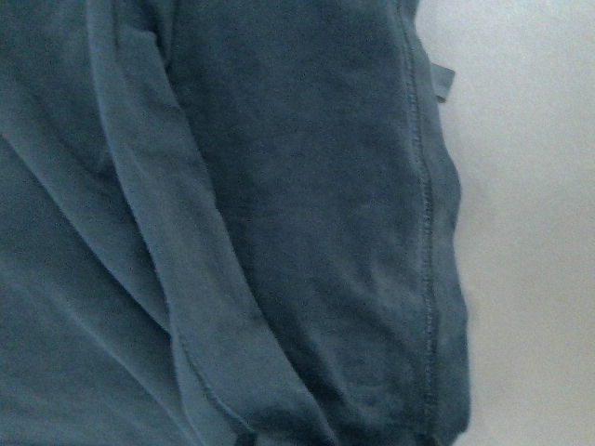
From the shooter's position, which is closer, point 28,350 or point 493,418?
point 493,418

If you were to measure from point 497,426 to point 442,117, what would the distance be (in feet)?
0.522

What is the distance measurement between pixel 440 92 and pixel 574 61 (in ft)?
0.217

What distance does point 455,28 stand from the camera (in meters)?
0.224

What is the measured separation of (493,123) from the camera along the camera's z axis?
0.721 ft

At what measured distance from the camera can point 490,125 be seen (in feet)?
0.721

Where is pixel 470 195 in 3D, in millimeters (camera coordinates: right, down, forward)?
(88, -13, 219)

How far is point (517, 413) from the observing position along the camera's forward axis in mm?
214

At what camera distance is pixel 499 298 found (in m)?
0.216

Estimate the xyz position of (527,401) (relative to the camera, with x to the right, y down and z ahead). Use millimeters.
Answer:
(114, 90, 213)

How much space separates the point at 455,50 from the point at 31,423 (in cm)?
30.8

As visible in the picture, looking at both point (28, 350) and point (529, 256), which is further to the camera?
point (28, 350)

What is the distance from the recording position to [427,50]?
0.738 ft

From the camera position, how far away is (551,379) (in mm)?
212

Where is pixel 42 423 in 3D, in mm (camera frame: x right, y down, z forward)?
(-144, 113, 240)

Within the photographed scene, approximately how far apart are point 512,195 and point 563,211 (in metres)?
0.025

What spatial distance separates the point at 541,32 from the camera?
0.713 feet

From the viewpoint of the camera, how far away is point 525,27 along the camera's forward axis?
21.9 centimetres

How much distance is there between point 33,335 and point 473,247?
0.240 m

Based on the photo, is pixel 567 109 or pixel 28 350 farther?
pixel 28 350
